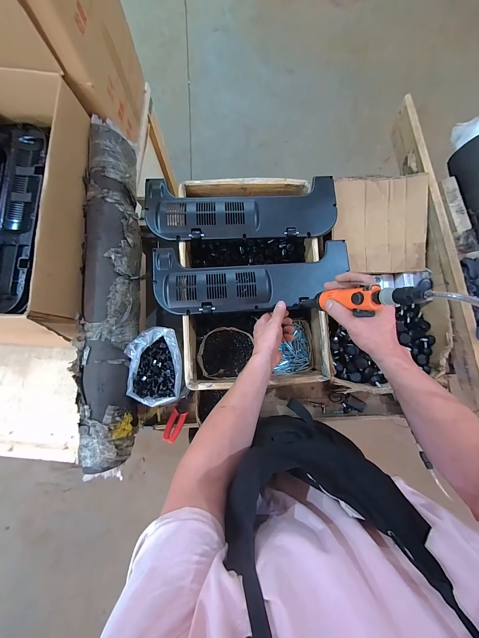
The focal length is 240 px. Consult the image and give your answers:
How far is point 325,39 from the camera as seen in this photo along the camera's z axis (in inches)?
64.76

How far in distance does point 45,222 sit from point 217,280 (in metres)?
0.365

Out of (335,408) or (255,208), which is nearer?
(255,208)

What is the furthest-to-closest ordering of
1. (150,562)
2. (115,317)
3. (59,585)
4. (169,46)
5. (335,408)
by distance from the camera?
(169,46) → (59,585) → (335,408) → (115,317) → (150,562)

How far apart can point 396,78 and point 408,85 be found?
9.5 cm

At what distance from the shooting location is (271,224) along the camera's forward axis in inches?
23.81

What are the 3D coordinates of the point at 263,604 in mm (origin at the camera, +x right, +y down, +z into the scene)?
(19, 229, 196)

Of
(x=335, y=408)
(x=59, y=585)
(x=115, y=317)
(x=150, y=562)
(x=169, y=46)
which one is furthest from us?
(x=169, y=46)

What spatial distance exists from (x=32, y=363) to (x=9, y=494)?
1102 mm

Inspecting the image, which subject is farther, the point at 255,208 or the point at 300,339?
the point at 300,339

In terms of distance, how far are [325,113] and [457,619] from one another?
7.521ft

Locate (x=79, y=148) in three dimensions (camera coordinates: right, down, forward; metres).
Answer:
(-0.380, -0.407, 0.581)

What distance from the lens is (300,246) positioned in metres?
0.697

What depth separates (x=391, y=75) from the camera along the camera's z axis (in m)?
1.580

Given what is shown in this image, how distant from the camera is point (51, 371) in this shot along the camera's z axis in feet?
2.415

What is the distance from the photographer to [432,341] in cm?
67.0

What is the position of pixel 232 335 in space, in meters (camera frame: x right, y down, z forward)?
(-0.020, 0.047, 0.703)

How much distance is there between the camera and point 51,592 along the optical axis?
1201 mm

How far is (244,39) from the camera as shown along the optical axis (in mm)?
1810

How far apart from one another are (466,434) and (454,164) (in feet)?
2.683

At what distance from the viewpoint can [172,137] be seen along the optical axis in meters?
1.505

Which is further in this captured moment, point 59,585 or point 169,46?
point 169,46

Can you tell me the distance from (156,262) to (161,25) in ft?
6.608
